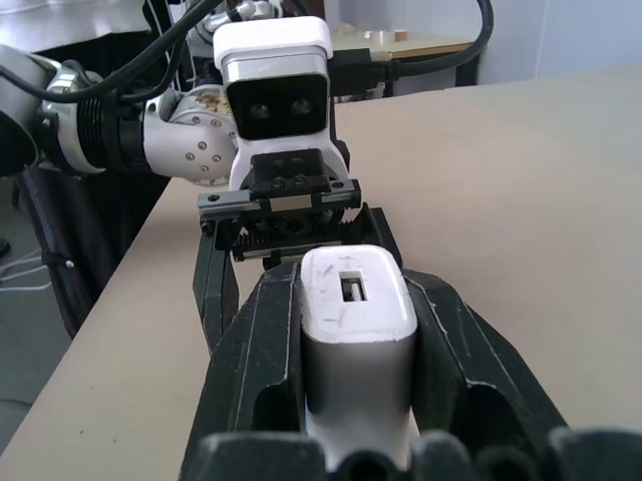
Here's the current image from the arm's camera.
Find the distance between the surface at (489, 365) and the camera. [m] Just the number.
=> 0.062
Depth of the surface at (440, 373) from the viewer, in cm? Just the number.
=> 6.4
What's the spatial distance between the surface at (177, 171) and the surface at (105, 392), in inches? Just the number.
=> 5.9
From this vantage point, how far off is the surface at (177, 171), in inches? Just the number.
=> 10.8
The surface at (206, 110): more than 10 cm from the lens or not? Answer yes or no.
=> yes
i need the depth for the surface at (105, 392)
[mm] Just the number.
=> 184
